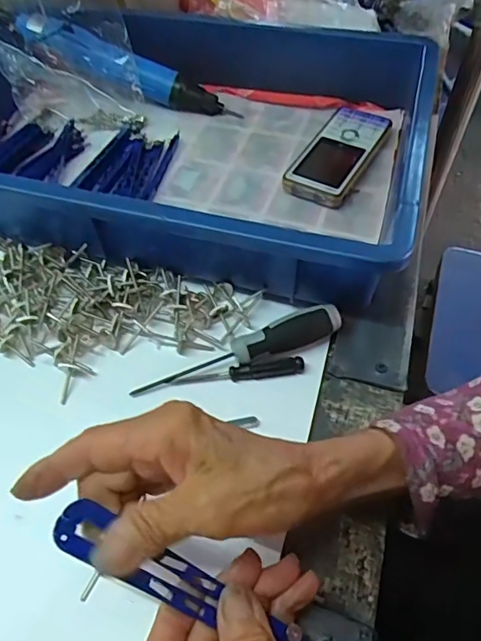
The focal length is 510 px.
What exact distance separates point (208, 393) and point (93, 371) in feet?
0.270

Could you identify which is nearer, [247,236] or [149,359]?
[247,236]

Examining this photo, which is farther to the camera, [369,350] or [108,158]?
[108,158]

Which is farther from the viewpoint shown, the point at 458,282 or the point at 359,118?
the point at 458,282

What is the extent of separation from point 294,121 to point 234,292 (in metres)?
0.231

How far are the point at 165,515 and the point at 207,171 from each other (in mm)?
343

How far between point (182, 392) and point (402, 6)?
620 mm

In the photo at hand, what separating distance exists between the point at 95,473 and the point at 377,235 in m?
0.295

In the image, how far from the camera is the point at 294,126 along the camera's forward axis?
1.683 feet

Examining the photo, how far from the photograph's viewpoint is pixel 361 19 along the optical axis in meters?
0.562

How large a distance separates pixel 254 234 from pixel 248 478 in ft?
0.535

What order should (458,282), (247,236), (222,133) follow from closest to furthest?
(247,236) → (222,133) → (458,282)

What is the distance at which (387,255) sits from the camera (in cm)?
30.5

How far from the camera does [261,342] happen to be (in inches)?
13.40

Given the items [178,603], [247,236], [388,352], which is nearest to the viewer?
[178,603]

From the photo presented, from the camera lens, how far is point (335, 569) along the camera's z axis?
0.272 metres

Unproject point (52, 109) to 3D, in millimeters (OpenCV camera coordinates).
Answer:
(-192, -215, 519)

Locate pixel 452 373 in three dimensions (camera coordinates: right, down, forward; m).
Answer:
(0.413, 0.104, 0.992)

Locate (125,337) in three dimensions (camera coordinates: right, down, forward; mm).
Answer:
(-83, 12, 366)

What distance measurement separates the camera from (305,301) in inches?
14.79

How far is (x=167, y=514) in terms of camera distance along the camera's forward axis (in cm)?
21.1

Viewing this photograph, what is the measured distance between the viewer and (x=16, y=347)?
1.174 ft

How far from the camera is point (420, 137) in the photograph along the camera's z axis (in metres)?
0.374
